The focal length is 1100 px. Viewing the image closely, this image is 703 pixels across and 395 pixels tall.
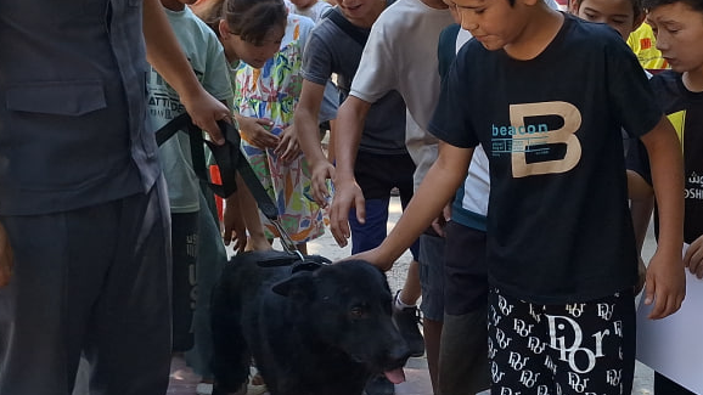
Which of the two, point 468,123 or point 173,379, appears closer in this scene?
point 468,123

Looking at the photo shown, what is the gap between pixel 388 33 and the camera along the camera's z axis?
11.6 feet

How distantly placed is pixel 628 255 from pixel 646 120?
1.17 ft

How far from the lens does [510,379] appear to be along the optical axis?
2911mm

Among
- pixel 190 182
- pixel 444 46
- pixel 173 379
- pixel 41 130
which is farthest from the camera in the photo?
pixel 173 379

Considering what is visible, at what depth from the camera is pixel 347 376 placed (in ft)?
10.5

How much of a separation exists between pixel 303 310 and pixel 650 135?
1.10 m

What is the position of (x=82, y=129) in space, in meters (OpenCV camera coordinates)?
(-0.62, -0.16, 2.63)

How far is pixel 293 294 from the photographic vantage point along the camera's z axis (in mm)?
3134

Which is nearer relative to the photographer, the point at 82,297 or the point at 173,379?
the point at 82,297

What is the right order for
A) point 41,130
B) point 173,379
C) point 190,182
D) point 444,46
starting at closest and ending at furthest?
point 41,130 → point 444,46 → point 190,182 → point 173,379

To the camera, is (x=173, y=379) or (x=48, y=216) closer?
(x=48, y=216)

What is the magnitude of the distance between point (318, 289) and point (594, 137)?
89cm

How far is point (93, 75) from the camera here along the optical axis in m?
2.61

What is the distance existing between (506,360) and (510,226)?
0.38 m

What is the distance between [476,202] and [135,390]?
110cm

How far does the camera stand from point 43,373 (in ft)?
8.83

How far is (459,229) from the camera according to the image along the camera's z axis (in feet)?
10.8

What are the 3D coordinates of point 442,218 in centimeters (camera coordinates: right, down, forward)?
(28, 6, 337)

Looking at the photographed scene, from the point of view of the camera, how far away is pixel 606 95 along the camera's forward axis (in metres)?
2.67

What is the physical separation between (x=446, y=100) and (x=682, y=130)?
672 millimetres

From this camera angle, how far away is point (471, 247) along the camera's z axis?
3262 millimetres

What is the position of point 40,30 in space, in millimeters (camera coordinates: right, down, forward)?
(-689, -372, 2523)
